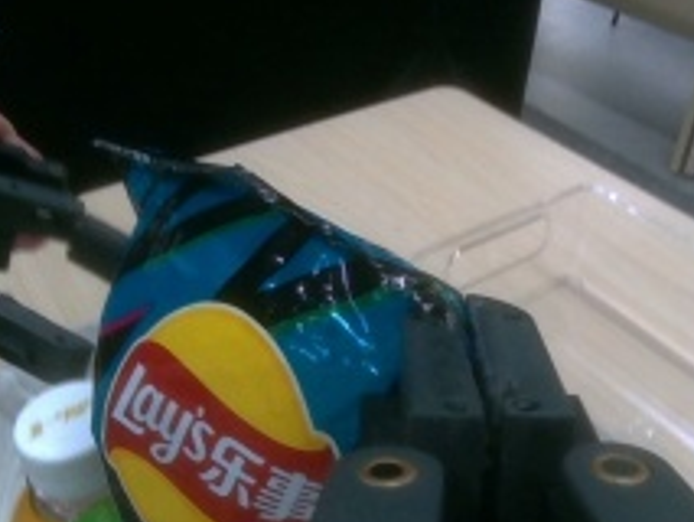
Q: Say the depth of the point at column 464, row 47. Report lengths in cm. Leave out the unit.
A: 157.9
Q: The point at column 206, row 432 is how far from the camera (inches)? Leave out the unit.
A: 4.7
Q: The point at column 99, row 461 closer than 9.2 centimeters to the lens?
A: No
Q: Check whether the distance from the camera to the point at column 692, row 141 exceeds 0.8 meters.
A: Yes
